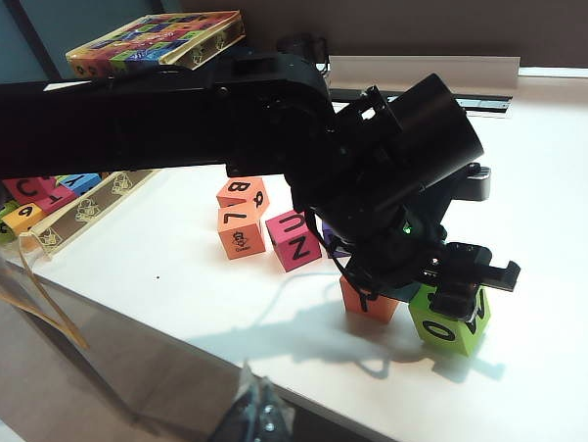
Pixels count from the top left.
The estimated distance from the surface at <480, 92> to the surface at <211, 248> is 54.1 centimeters.
The z-distance from the camera to the surface at <81, 400> is 137.9 centimeters.
In this image, the depth of the surface at <211, 248> is roughly 61.9 centimeters.
The 3D distance between the surface at <114, 283> and the surface at <561, 135> comes to 66.2 centimeters.
From the viewpoint of this photo, the surface at <480, 92> is 78.2 centimeters away.
From the viewpoint of this photo, the surface at <114, 283> is 60.6 centimeters away.
The depth of the surface at <346, 308> is 48.1 centimeters.
A string stretched from the surface at <10, 70> to the surface at <81, 400> would measure 189.6 centimeters.
